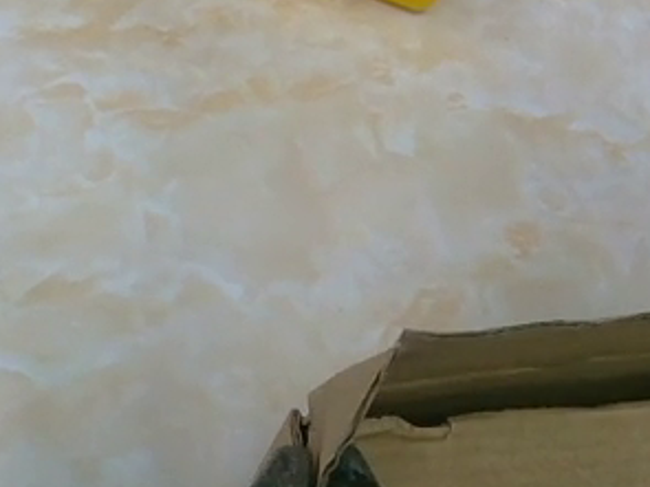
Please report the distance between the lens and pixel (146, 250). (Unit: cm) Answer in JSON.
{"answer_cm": 26.1}

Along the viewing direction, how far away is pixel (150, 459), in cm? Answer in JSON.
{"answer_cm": 23.1}

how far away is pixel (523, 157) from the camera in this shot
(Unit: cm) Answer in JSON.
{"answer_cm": 31.9}

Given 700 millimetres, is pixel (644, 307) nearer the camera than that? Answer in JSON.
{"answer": true}

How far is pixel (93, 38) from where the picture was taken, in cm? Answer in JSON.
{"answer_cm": 29.4}

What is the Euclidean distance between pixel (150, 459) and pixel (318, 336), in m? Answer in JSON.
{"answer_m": 0.064}

